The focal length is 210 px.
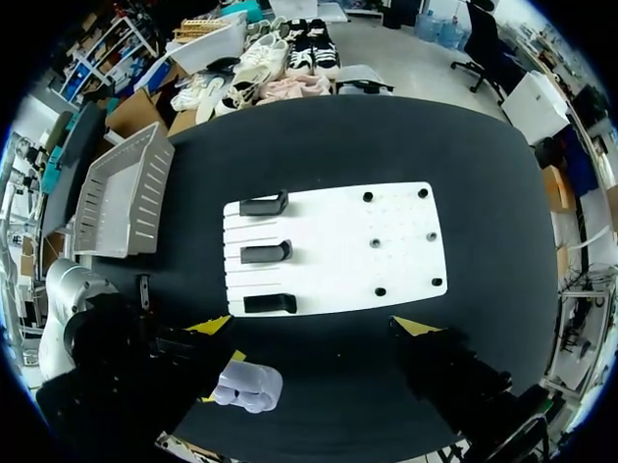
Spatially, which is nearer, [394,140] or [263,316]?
[263,316]

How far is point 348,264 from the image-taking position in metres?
0.250

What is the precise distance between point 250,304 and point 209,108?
2.492 ft

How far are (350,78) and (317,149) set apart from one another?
1.340m

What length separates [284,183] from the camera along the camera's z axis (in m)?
0.288

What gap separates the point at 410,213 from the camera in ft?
0.828

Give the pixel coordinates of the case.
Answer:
(249, 384)

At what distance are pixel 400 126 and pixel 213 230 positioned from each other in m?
0.342

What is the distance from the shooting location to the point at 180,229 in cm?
29.8

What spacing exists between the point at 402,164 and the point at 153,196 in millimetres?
416

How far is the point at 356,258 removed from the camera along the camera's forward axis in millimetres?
250

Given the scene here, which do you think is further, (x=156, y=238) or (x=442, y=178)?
(x=156, y=238)

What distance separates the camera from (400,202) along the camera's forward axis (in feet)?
0.842

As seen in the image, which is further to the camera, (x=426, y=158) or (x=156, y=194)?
(x=156, y=194)

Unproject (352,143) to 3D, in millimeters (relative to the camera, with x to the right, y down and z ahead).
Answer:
(65, -134, 289)

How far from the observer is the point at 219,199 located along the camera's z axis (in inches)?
11.72

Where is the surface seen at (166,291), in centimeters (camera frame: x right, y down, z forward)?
(-24.4, 9.9, 28.1)

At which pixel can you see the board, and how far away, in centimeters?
[328, 237], 25.9 centimeters

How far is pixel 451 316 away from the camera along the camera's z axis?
22.4 cm
